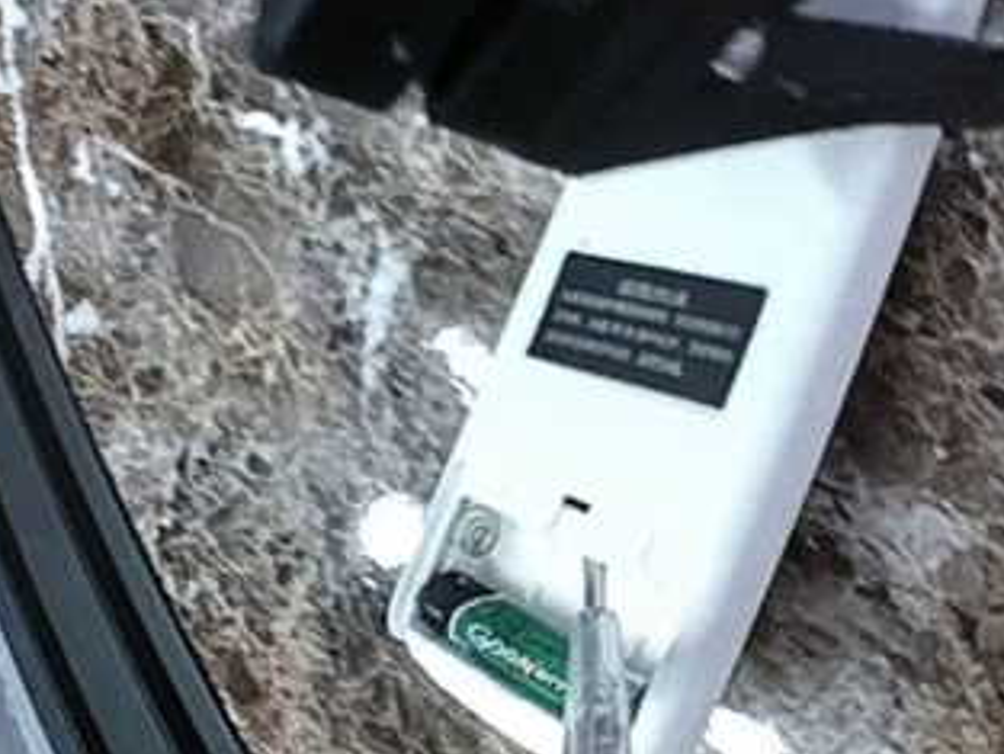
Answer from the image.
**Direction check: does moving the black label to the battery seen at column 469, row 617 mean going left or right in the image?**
Left.

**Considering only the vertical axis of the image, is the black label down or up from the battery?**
Up.

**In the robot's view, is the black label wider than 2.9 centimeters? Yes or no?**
No.

